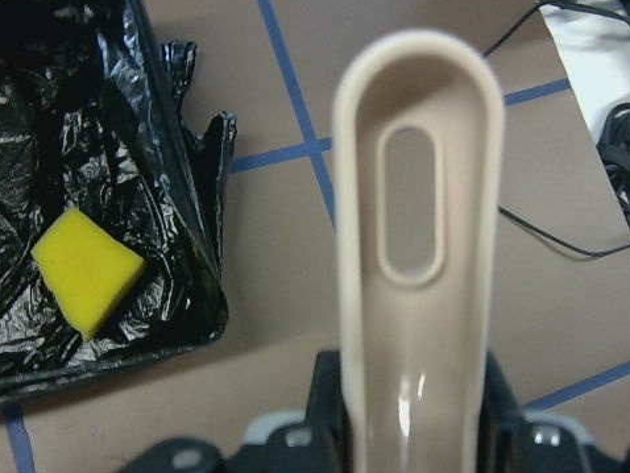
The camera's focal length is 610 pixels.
From this vantage point, how far off is the spot at pixel column 291, row 264? Answer in a sentence.
Answer:
It's about 453 mm away.
distance from camera to the spot at pixel column 452, row 81? Tell me briefly.
Answer:
Maybe 122 mm.
I'd like the distance from the camera to the spot at pixel column 240, row 54. Tell me briefly.
Answer:
496 mm or so.
The spot at pixel column 579, row 152 or the spot at pixel column 44, row 4, farther from camera? Answer in a sentence.
Answer:
I'd go with the spot at pixel column 579, row 152.
Work out how far the spot at pixel column 67, row 391 is from the camera's viewpoint. Tell me briefly.
Answer:
Depth: 406 mm.
Can you tell how far the spot at pixel column 602, row 443 is from the camera? Answer in a sentence.
Answer:
Its depth is about 452 mm.
How far do you reckon the spot at pixel column 291, row 264 is from the spot at pixel column 602, row 443? Tell me briefly.
Answer:
About 275 mm.
